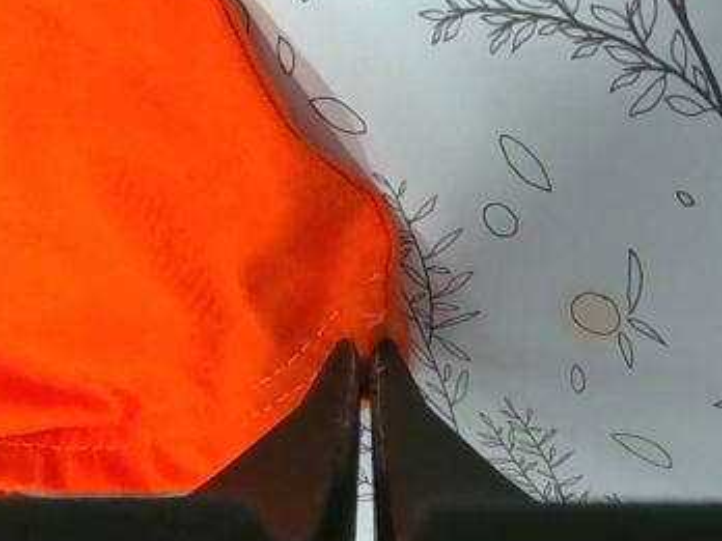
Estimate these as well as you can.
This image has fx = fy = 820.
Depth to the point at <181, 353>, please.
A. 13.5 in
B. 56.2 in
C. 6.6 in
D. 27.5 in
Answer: C
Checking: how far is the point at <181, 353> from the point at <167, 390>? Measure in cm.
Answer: 1.3 cm
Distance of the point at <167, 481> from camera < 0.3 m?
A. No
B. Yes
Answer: B
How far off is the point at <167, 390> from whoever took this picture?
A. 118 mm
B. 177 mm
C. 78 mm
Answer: B
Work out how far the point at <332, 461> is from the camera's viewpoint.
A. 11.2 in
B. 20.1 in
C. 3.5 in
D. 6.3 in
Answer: C
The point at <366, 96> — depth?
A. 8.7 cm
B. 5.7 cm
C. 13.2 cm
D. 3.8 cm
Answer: C
